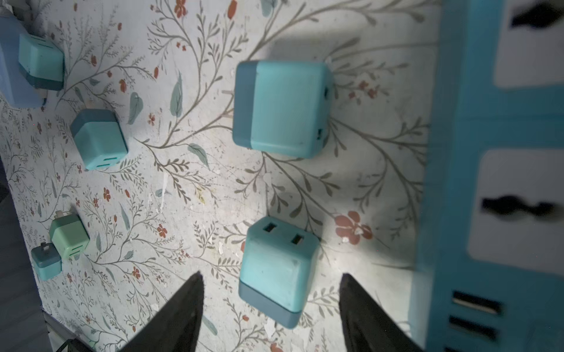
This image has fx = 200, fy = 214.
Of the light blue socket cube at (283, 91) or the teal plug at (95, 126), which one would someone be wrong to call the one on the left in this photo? the light blue socket cube
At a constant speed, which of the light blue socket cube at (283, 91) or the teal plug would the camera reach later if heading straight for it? the teal plug
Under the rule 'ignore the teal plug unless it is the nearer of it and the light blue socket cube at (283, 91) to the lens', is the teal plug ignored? yes
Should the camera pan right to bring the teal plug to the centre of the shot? no
